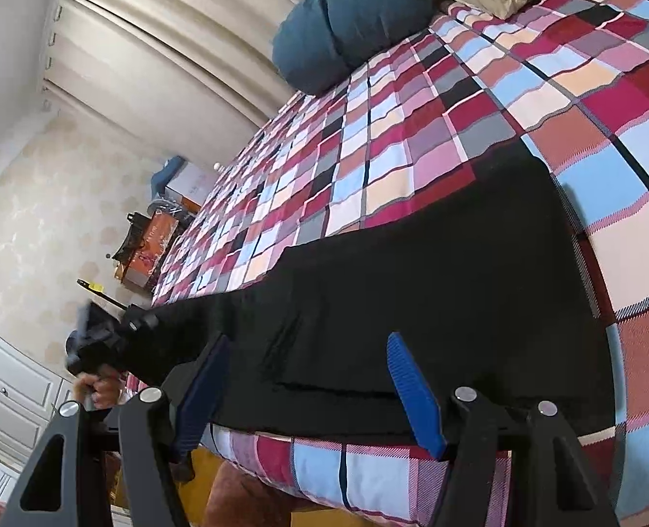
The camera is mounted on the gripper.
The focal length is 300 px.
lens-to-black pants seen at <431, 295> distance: 21.4 cm.
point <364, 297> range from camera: 26.6 cm.
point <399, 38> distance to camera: 58.4 cm.
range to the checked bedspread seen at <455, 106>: 31.6 cm.
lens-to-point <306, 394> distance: 26.6 cm.
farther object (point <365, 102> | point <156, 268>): Point <156, 268>.
